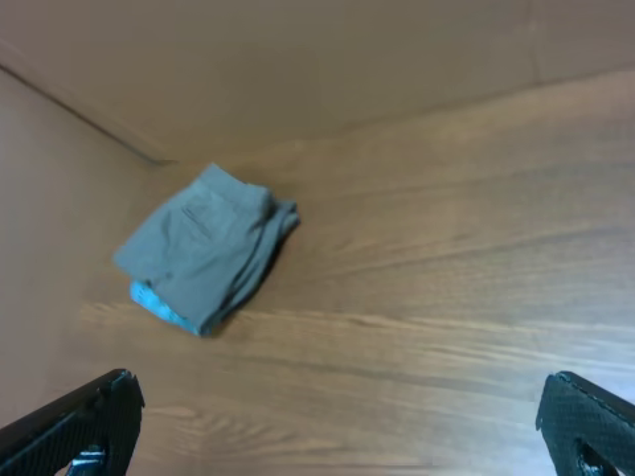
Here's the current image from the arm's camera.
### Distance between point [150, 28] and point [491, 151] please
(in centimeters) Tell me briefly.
Just about 57.9 cm.

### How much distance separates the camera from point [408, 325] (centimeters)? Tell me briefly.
I'd estimate 55.0 cm.

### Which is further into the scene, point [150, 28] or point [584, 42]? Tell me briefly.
The farther one is point [150, 28].

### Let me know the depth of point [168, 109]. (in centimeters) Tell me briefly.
Around 88.8 cm.

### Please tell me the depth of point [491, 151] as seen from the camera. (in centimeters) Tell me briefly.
That's 61.9 cm.

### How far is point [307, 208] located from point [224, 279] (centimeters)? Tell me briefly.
roughly 19.3 cm

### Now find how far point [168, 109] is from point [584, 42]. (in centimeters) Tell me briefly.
Just about 74.0 cm.

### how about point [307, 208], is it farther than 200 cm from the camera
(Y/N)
N

